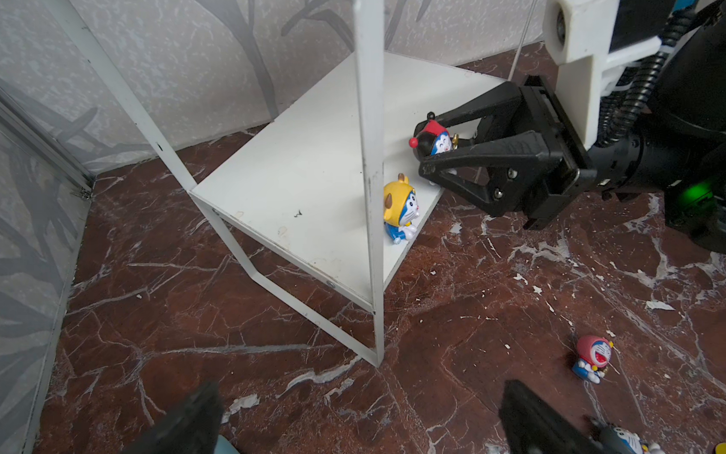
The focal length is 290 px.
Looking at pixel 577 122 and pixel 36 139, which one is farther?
pixel 36 139

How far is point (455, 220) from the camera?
42.8cm

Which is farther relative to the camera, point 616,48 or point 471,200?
point 471,200

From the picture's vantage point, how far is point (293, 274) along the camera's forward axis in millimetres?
396

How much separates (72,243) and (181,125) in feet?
0.903

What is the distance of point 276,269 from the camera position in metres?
0.403

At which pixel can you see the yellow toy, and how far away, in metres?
[400, 209], 0.190 metres

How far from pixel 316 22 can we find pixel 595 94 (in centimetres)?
52.0

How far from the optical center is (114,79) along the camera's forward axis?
0.191 meters

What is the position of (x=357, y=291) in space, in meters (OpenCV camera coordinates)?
(-0.004, 0.042, 0.199)

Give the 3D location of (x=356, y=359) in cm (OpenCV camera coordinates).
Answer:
(-0.8, 14.3, 32.9)

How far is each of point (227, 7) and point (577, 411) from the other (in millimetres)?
700

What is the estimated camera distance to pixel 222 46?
0.514 m

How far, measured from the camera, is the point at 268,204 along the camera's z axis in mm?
249

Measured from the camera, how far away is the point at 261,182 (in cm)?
26.5

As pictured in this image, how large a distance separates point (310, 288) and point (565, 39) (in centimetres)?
33.5

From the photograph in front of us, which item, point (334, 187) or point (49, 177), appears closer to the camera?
point (334, 187)

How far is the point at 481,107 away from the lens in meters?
0.221
